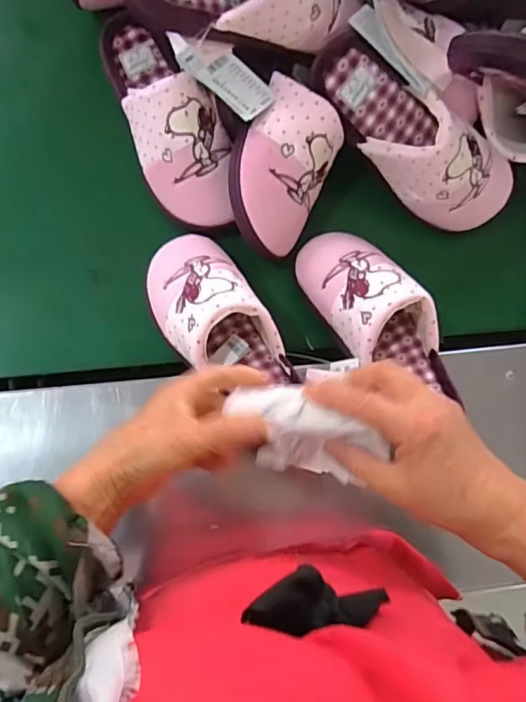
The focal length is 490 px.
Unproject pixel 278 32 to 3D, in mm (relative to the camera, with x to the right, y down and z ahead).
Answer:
(13, -291, 477)

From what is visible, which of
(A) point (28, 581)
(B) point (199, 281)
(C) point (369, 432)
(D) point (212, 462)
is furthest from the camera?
(B) point (199, 281)

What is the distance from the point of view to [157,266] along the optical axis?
49.5 centimetres

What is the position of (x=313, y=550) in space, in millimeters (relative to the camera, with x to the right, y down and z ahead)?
(36, 144, 350)

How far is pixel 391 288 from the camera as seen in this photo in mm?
456

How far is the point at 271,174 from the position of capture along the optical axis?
478 millimetres

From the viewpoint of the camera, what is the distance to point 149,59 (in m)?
0.533

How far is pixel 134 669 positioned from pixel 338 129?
47.5cm

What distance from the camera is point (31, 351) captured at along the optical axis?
1.789 feet

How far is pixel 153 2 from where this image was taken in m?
0.442

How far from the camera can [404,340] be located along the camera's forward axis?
0.502 m

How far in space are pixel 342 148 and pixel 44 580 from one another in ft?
1.540

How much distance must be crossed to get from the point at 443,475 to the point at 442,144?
316 millimetres

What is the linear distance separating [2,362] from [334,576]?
0.421 m

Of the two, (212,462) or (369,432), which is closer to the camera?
(369,432)

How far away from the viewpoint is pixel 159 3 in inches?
17.45

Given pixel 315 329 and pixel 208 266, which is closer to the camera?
pixel 208 266

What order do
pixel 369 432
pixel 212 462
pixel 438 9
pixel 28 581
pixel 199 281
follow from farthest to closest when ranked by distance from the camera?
pixel 438 9 > pixel 199 281 > pixel 212 462 > pixel 369 432 > pixel 28 581

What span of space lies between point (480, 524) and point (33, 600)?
259mm

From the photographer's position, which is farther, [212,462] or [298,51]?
[298,51]

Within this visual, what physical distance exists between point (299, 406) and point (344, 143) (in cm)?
31.3

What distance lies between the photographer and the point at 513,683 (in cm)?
18.4

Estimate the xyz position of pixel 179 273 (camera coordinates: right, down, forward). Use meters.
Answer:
(-0.080, -0.073, 0.474)
